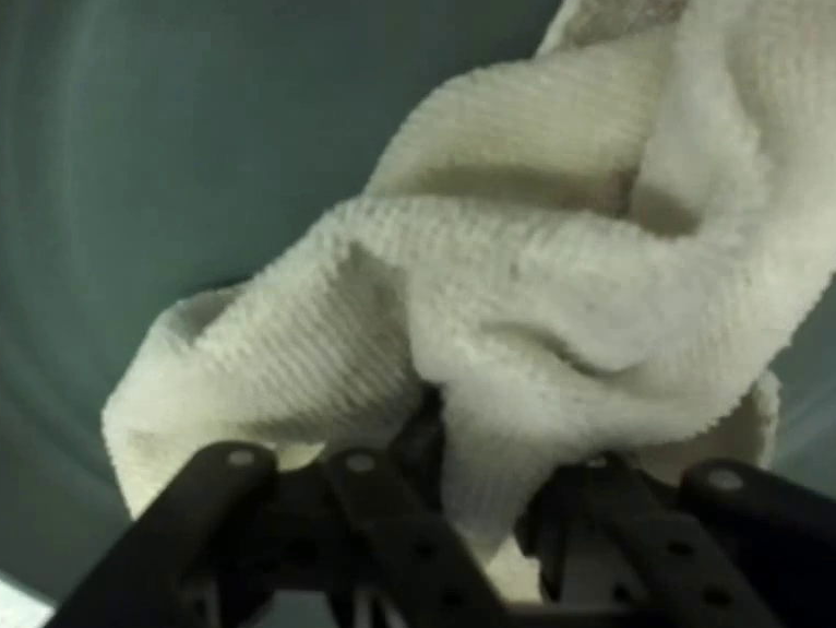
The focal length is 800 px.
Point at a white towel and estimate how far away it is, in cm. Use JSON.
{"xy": [574, 263], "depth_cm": 11.7}
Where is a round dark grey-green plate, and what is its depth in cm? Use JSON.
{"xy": [56, 114], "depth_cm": 14.3}
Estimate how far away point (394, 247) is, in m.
0.125
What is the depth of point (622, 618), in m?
0.094
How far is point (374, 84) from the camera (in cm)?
14.6
